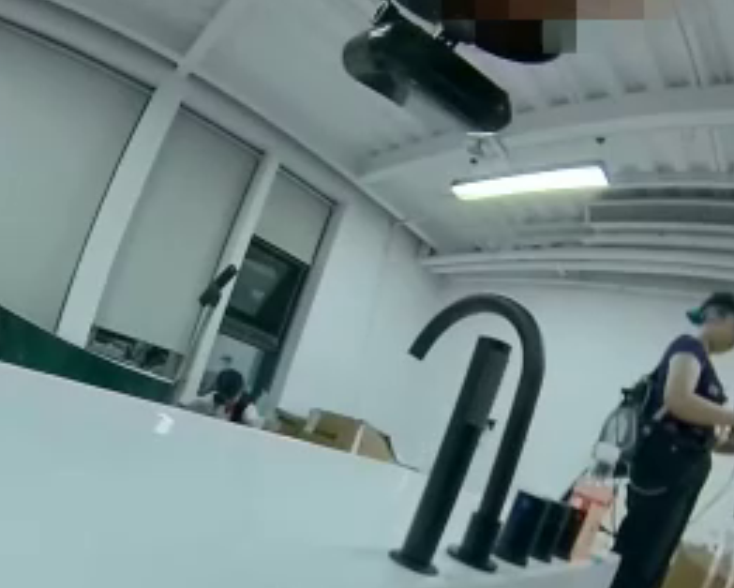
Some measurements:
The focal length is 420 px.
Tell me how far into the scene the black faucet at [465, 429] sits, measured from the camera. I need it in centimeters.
30.4 cm

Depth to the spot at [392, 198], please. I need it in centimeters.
409.9 cm

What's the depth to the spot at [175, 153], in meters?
3.104 m

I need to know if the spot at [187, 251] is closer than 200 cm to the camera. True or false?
false

